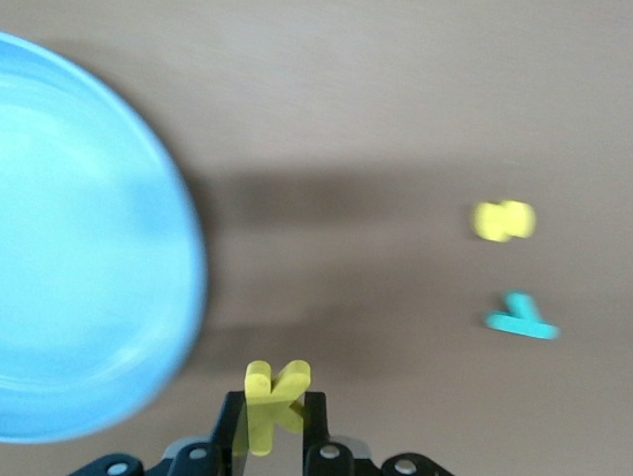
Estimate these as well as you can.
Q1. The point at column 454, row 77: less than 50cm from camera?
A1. Yes

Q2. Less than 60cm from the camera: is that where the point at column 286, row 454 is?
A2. Yes

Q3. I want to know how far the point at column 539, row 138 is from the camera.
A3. Relative to the camera, the point at column 539, row 138 sits at a depth of 22cm.

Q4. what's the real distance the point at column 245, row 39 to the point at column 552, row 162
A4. The straight-line distance between the point at column 245, row 39 and the point at column 552, row 162 is 16cm.

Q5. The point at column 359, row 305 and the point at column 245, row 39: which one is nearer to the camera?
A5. In the depth comparison of the point at column 359, row 305 and the point at column 245, row 39, the closer one is the point at column 245, row 39.

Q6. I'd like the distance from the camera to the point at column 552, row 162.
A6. The point at column 552, row 162 is at a depth of 23cm.

